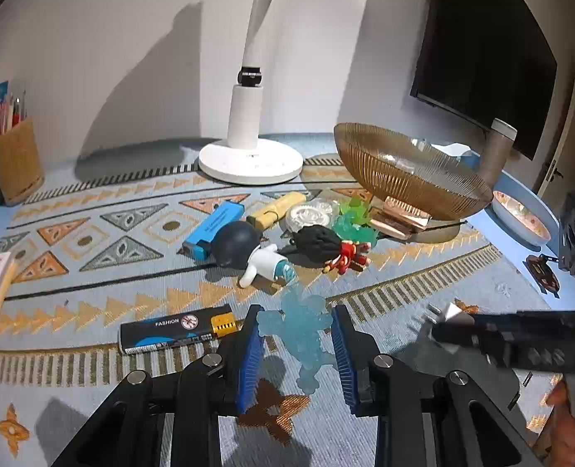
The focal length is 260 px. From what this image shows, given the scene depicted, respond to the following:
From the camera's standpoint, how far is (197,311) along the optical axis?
0.16m

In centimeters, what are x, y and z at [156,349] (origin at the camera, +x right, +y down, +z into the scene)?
(-8.5, 7.3, 13.7)

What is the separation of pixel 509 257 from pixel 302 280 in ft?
1.16

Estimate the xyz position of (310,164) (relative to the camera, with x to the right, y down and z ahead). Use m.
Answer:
(0.037, -0.115, 0.413)

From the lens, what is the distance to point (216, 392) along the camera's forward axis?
64 millimetres

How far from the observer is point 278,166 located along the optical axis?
347 millimetres

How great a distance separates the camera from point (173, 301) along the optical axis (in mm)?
173

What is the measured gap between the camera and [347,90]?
45.5 centimetres

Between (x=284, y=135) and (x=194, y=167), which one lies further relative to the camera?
(x=284, y=135)

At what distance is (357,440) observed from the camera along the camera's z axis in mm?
109

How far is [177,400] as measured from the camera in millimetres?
53

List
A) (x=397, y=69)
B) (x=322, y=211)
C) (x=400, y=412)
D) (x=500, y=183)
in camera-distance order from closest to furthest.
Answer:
(x=400, y=412), (x=322, y=211), (x=397, y=69), (x=500, y=183)

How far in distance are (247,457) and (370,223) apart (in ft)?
0.82

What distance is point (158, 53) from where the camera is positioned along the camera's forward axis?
0.30m

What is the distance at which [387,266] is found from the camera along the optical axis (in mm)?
238

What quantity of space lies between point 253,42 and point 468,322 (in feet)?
1.33

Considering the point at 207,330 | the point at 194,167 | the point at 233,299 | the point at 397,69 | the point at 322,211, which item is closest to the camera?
the point at 207,330

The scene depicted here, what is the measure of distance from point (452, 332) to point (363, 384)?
11.8 cm

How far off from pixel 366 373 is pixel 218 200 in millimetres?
258

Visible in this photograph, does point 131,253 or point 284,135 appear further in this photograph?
point 284,135

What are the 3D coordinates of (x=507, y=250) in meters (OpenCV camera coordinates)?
(0.369, 0.023, 0.311)

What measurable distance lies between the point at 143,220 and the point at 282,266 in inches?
6.55

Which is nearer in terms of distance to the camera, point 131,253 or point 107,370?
point 107,370
